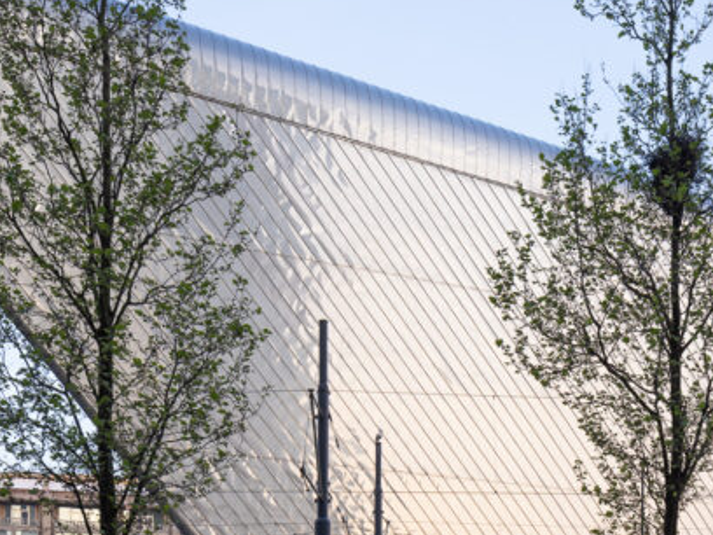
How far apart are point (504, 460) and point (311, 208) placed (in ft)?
27.9

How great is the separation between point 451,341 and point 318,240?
15.4 ft

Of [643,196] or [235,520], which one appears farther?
[235,520]

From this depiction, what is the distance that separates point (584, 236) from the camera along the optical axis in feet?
68.8

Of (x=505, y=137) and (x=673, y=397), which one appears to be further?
(x=505, y=137)

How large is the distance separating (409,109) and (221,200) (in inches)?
253

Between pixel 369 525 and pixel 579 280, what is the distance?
22.0m

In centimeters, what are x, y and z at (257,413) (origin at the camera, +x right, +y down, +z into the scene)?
(-229, 341, 4053)

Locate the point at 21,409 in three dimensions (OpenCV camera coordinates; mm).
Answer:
(-3843, 1647, 20265)

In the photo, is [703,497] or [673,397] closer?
[673,397]

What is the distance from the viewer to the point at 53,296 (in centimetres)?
2114

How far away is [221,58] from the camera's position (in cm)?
4167

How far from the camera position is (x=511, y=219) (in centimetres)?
4590

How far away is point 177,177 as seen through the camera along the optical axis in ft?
69.3

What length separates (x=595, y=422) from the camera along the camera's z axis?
21.4 meters

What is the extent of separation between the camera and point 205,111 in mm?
41181

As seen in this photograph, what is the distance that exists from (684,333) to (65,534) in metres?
7.92

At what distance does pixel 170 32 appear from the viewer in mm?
20927

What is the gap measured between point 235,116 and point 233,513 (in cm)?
933

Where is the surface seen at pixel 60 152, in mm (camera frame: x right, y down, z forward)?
(-3453, -1339, 20583)

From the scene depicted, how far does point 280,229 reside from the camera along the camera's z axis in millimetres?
41925
